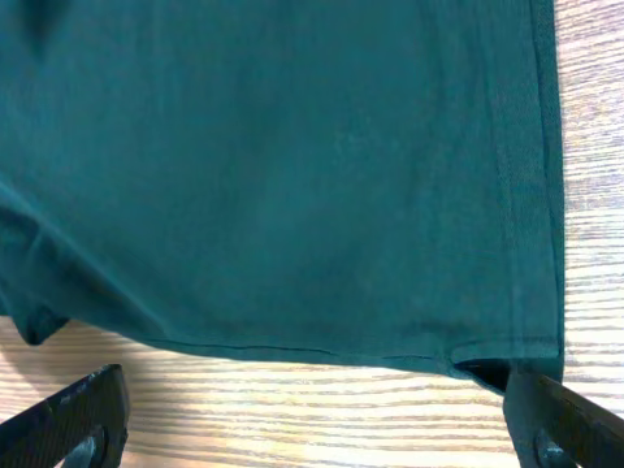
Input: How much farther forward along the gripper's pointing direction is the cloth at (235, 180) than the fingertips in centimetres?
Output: 15.6
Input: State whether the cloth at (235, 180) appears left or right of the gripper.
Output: left
